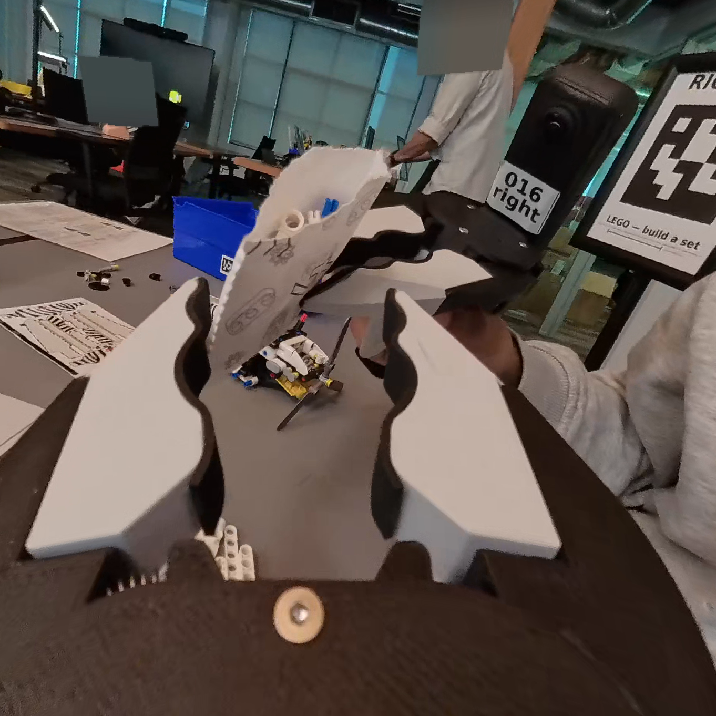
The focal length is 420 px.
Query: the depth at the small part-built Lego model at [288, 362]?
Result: The small part-built Lego model at [288, 362] sits about 0.393 m away.
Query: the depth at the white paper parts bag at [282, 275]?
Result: The white paper parts bag at [282, 275] sits about 0.127 m away.
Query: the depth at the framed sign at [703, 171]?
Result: The framed sign at [703, 171] sits about 0.651 m away.
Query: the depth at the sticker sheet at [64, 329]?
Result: The sticker sheet at [64, 329] sits about 0.392 m away.
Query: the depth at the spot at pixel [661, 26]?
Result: The spot at pixel [661, 26] sits about 3.597 m away.
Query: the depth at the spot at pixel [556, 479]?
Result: The spot at pixel [556, 479] sits about 0.078 m away.
